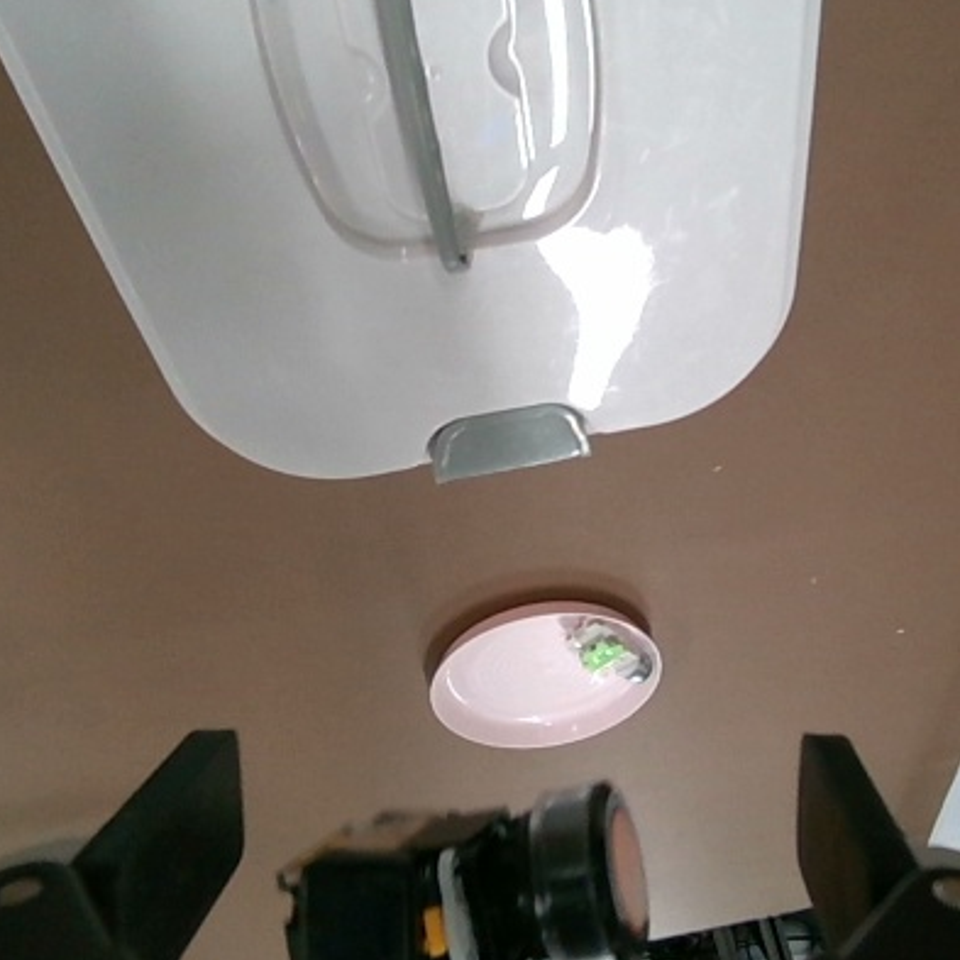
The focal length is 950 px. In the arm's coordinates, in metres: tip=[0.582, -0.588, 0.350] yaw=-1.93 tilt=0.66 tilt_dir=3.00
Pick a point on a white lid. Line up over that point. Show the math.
White lid: pixel (643, 125)
Where the gripper would land: (443, 224)
Error right in the picture ~ 0.067 m
Error up in the picture ~ 0.025 m
Picture right, in the arm's axes = (cos(yaw), sin(yaw)) = (cos(-1.93), sin(-1.93)) = (-0.352, -0.936)
Picture up, in the arm's axes = (-sin(yaw), cos(yaw)) = (0.936, -0.352)
Move = error right * picture right + error up * picture up = 0.067 * (-0.352, -0.936) + 0.025 * (0.936, -0.352) = (0.000, -0.072) m
Target = tip + move = (0.582, -0.588) + (0.000, -0.072) = (0.582, -0.660) m
Distance to move = sqrt(0.000**2 + (-0.072)**2) = 0.072 m
Lined up already (within 0.02 m)? 0.072 >= 0.02, so no
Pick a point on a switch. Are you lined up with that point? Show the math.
Switch: pixel (523, 895)
Where the gripper would land: (443, 224)
Error right in the picture ~ -0.002 m
Error up in the picture ~ -0.101 m
Picture right, in the arm's axes = (cos(yaw), sin(yaw)) = (cos(-1.93), sin(-1.93)) = (-0.352, -0.936)
Picture up, in the arm's axes = (-sin(yaw), cos(yaw)) = (0.936, -0.352)
Move = error right * picture right + error up * picture up = -0.002 * (-0.352, -0.936) + (-0.101) * (0.936, -0.352) = (-0.094, 0.037) m
Target = tip + move = (0.582, -0.588) + (-0.094, 0.037) = (0.488, -0.551) m
Distance to move = sqrt((-0.094)**2 + 0.037**2) = 0.101 m
Lined up (within 0.02 m)? 0.101 >= 0.02, so no
